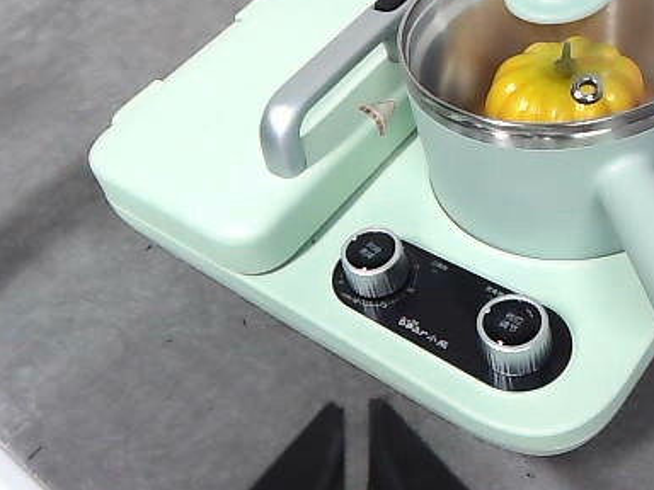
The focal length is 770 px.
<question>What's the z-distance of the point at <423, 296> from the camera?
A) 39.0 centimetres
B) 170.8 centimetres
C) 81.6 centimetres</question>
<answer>A)</answer>
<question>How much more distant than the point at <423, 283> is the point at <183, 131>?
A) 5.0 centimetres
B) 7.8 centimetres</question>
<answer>B)</answer>
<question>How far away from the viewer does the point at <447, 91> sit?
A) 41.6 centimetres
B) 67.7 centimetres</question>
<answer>A)</answer>
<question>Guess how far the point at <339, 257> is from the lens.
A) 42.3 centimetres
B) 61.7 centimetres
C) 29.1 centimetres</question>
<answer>A)</answer>
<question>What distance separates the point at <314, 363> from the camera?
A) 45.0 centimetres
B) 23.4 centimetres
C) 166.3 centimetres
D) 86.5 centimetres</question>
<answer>A)</answer>
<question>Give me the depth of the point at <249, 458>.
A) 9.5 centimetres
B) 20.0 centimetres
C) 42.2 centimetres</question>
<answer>C)</answer>
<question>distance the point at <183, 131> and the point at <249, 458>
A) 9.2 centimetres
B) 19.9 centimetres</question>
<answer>B)</answer>
